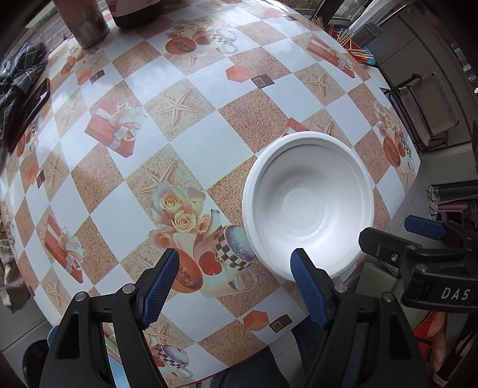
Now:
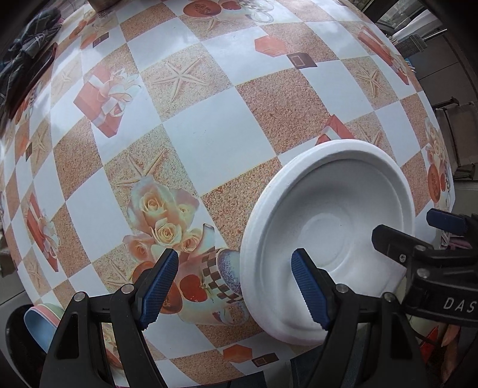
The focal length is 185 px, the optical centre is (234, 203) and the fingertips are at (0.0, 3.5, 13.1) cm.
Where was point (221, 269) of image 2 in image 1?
[229, 242]
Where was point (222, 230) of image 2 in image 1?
[225, 212]
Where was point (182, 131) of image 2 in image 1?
[185, 146]
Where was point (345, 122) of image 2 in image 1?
[301, 121]
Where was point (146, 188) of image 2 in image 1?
[164, 191]
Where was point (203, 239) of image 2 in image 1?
[212, 221]
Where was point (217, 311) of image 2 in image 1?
[232, 279]
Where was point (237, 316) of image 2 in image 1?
[249, 282]
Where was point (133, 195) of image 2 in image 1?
[154, 198]
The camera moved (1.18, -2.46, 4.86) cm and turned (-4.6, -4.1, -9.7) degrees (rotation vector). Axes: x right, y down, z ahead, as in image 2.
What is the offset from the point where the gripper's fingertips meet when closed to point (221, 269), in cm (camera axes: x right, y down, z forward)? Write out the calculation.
In image 1: (229, 242)
Lens distortion: small
Corrected for the turn = (229, 242) rotated by (4.6, 4.1, 9.7) degrees = (237, 226)
Shift in y = 226 - 269 = -43 px
Pixels from centre = 226 - 203 = 23 px
Depth = (focal length × move down - pixels from centre × move ahead) / shift = (185 × (-2.46) - 23 × 4.86) / (-43) = (-455.1 - 111.78) / (-43) = -566.88 / (-43) = 13.2 cm
Right of the camera ≈ -1.0 cm
Down from the camera ≈ 5.0 cm
Offset = (right, down, depth) - fingertips = (-1.0, 5.0, 13.2) - (0.0, 3.5, 13.1) = (-1.0, 1.5, 0.1) cm
Between the fingers? maybe
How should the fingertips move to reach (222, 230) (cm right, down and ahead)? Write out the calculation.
In image 1: (225, 212)
Lens distortion: small
Corrected for the turn = (225, 212) rotated by (4.6, 4.1, 9.7) degrees = (238, 197)
Shift in y = 197 - 230 = -33 px
Pixels from centre = 197 - 203 = -6 px
Depth = (focal length × move down - pixels from centre × move ahead) / shift = (185 × (-2.46) - (-6) × 4.86) / (-33) = (-455.1 - (-29.16)) / (-33) = -425.94 / (-33) = 12.9 cm
Right of the camera = (x - centre x) × depth / focal length = (222 - 234) × 12.9 / 185 = -0.8 cm
Down from the camera = (y - centre y) × depth / focal length = (230 - 203) × 12.9 / 185 = 1.9 cm
Offset = (right, down, depth) - fingertips = (-0.8, 1.9, 12.9) - (0.0, 3.5, 13.1) = (-0.8, -1.6, -0.2) cm
Between the fingers? maybe
